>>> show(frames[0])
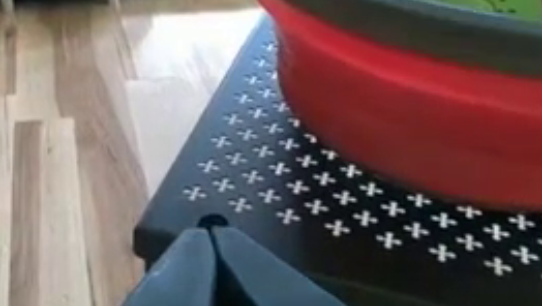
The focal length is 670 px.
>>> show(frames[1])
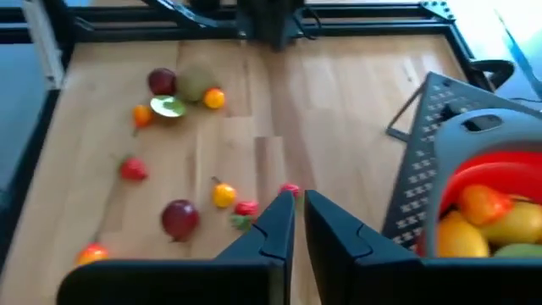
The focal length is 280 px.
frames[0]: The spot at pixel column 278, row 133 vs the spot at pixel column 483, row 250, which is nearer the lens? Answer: spot at pixel column 483, row 250
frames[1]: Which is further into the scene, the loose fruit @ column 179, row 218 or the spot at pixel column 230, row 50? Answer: spot at pixel column 230, row 50
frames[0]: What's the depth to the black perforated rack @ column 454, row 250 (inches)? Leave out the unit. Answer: 8.6
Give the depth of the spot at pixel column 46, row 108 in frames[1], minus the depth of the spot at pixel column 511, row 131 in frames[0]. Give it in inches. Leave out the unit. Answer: 9.7
